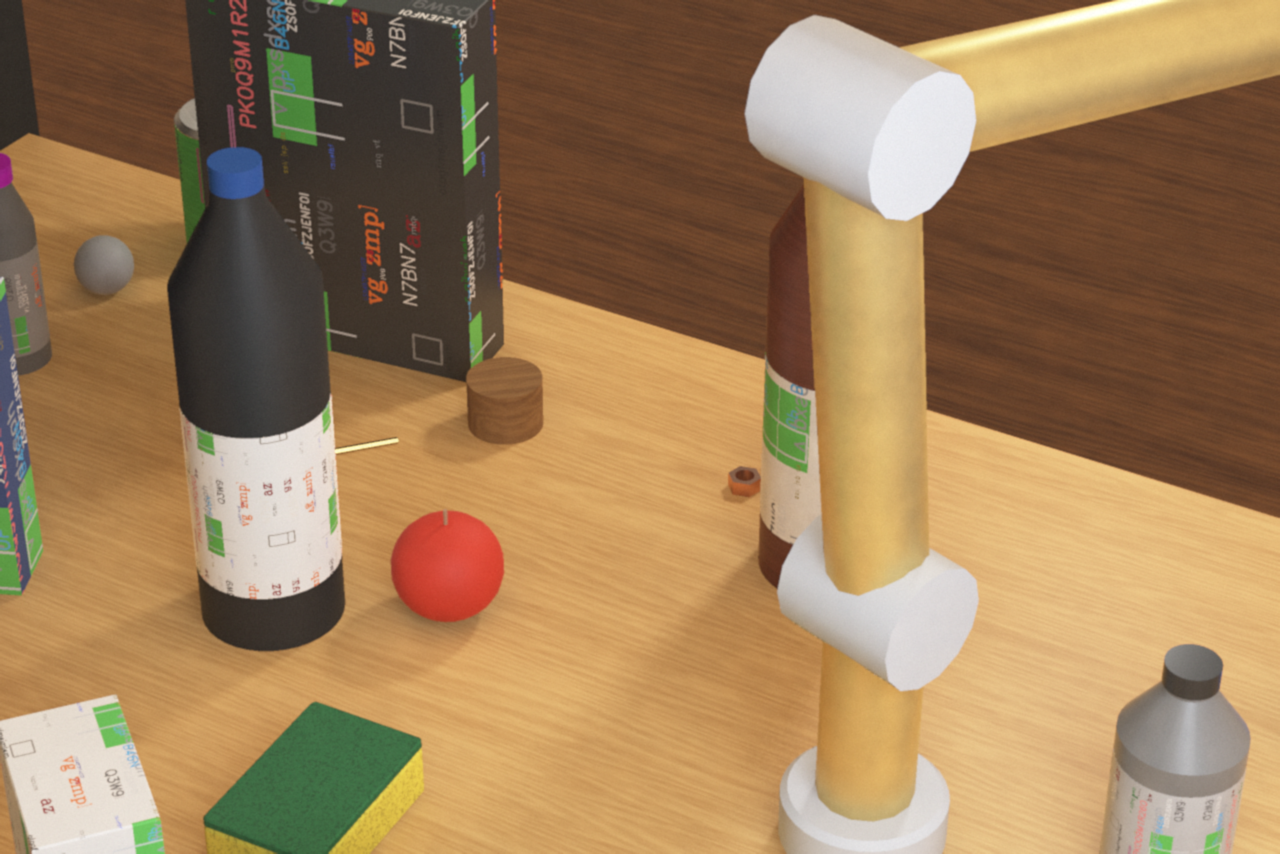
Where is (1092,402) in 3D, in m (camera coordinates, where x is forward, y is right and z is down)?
(3.514, 0.576, -0.031)

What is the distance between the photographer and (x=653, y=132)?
4.110 meters

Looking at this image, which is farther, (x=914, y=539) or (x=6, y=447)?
(x=6, y=447)

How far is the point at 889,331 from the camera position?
4.256 feet

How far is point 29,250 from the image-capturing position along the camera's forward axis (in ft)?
6.136

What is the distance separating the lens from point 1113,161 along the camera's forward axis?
13.262ft

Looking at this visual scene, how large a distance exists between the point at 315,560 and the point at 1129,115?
2.743 metres

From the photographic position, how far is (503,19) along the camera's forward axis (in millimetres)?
4424

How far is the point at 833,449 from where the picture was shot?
1350 millimetres

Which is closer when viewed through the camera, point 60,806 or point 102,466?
point 60,806

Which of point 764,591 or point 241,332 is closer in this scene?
point 241,332

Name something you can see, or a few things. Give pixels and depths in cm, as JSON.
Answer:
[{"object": "nut", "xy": [744, 481], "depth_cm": 179.2}]

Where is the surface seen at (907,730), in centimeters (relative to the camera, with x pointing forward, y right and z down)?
(146.2, 14.2, 16.1)

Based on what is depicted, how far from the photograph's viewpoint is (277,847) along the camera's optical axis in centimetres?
146.4

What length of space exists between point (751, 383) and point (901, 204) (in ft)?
2.216

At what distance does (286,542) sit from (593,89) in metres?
2.672

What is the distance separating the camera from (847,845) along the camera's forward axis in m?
1.475

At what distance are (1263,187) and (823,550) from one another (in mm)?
2714
